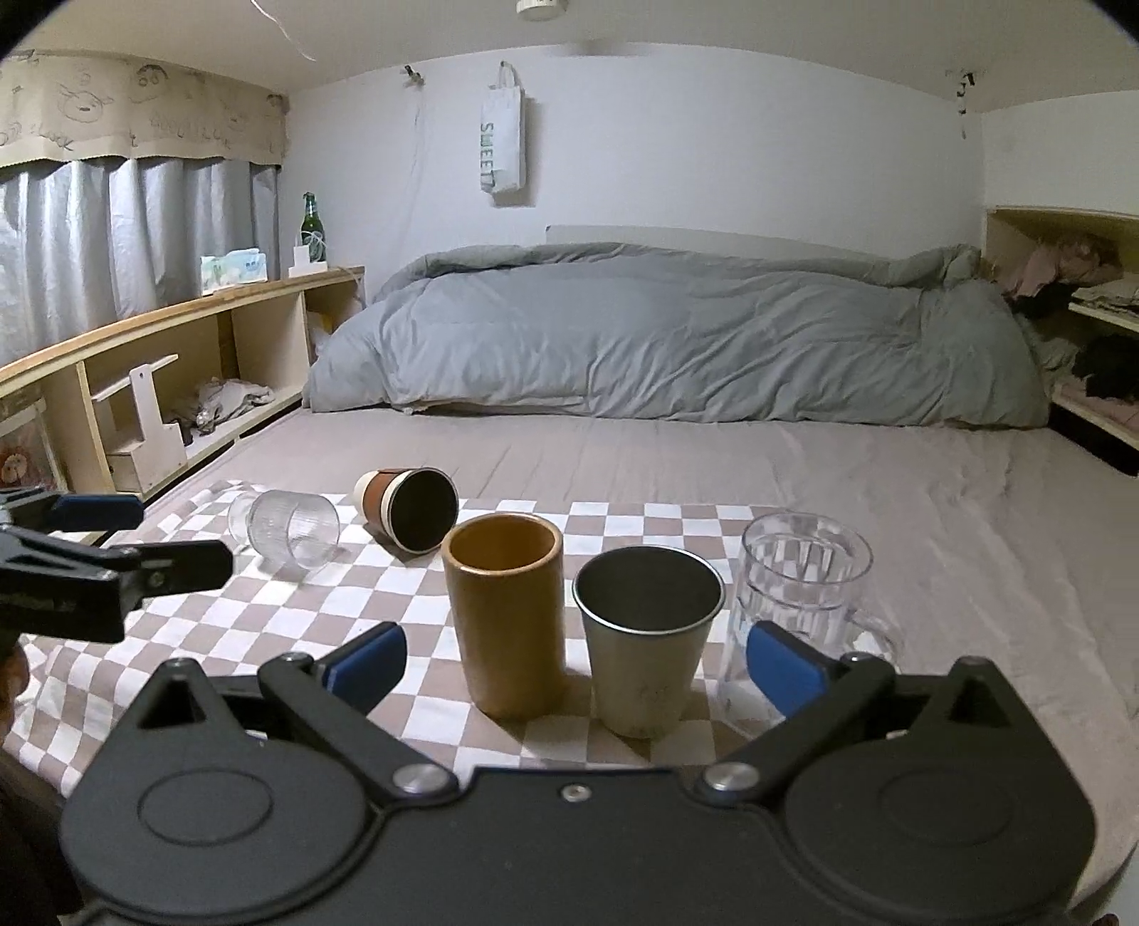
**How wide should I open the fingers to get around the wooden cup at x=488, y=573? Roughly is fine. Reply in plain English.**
It's about 64 millimeters across.

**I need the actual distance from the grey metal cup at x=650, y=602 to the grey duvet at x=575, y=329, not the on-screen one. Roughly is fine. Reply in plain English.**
Close to 911 millimeters.

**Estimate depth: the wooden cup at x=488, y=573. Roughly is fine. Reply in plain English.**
I'd say 273 millimeters.

